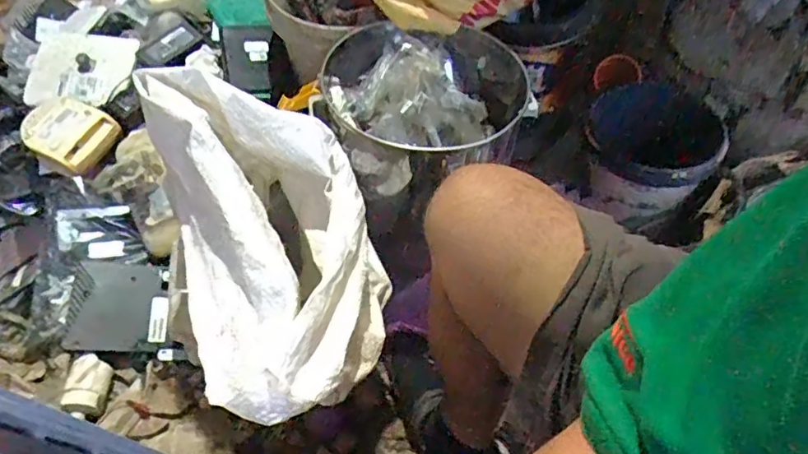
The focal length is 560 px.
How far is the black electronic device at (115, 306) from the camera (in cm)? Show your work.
Opposite edges: (67, 308), (168, 308)
Actual span ≈ 16.9 cm
Apparent span = 168 - 67 = 101 px
Depth = focal length · actual span / apparent span = 560 · 16.9 / 101 = 93.7 cm
